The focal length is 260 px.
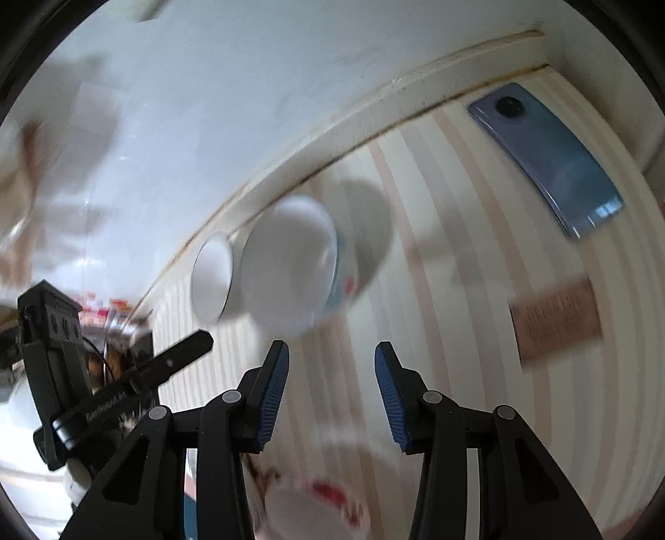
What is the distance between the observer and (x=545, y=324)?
0.133 meters

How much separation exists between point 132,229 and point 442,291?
40.9cm

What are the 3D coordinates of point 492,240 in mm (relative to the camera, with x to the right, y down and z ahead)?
(123, -31, 166)

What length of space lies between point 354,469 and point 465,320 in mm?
177

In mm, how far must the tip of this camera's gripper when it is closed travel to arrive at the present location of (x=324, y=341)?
118

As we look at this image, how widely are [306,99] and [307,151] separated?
64mm

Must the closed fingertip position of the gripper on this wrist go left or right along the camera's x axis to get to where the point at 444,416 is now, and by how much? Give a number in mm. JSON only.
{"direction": "right", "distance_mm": 31}

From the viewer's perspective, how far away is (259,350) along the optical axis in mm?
299

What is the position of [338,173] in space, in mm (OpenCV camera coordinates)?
(8, -117, 262)

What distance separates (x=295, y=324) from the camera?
0.651 ft

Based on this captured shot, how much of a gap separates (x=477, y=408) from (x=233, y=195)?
0.348 metres

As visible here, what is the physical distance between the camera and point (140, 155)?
188 millimetres

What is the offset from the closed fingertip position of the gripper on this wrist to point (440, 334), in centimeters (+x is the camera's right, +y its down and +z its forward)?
(8.3, 0.5, 5.3)

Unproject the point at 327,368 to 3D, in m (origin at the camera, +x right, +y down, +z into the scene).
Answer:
(-0.003, 0.085, 0.238)

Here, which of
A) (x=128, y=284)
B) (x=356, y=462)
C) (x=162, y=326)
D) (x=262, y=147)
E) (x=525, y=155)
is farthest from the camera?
(x=162, y=326)

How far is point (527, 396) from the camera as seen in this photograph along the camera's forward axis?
131mm

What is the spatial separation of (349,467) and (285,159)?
1.088 feet

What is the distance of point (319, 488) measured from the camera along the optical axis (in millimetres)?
219

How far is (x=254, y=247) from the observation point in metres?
0.224

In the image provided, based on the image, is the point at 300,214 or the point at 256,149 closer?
the point at 300,214

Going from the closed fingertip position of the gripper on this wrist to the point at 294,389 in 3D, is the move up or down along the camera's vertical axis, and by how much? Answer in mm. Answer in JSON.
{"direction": "down", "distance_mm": 81}

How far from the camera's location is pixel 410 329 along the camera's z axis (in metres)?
0.197

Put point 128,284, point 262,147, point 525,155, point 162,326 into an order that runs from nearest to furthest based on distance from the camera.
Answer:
point 525,155 → point 262,147 → point 128,284 → point 162,326

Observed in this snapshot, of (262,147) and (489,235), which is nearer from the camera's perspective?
(489,235)

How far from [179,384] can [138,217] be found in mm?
358

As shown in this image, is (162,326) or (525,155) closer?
(525,155)

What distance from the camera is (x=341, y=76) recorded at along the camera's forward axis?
0.171 metres
